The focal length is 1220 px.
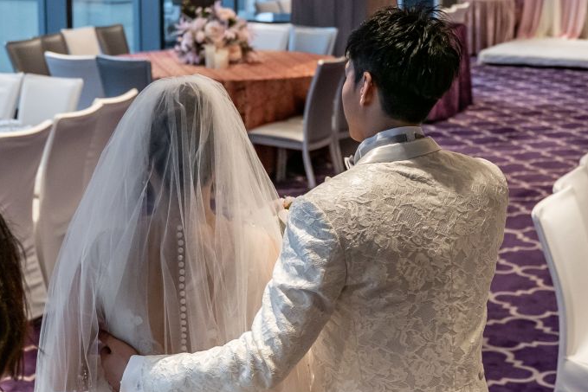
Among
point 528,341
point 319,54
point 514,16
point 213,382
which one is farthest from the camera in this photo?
point 514,16

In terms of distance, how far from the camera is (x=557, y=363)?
4695mm

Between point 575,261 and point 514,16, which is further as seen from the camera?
point 514,16

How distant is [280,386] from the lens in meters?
2.37

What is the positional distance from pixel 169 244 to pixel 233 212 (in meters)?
0.16

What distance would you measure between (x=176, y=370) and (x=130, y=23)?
981cm

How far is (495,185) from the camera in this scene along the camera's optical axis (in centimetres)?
234

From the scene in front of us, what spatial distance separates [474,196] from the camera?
226 centimetres

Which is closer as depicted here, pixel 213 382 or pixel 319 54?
pixel 213 382

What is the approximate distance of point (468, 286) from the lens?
2275mm

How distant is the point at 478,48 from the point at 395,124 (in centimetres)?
1318

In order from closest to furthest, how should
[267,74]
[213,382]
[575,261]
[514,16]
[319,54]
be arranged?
[213,382] → [575,261] → [267,74] → [319,54] → [514,16]

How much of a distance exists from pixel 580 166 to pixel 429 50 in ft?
7.81

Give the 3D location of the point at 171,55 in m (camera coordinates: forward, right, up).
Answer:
(8.94, -0.90, 1.04)

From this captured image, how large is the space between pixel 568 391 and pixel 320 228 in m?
2.10

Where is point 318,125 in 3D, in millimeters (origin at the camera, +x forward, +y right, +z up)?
(7685, 153, 450)

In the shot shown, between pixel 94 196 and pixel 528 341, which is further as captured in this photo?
pixel 528 341

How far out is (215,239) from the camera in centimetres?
237

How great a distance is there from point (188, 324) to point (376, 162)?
486 millimetres

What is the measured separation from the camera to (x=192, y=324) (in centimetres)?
234

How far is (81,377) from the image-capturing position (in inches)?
93.2

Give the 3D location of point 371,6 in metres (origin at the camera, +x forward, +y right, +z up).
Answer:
(10.70, 0.69, 1.68)

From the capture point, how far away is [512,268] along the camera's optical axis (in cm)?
629
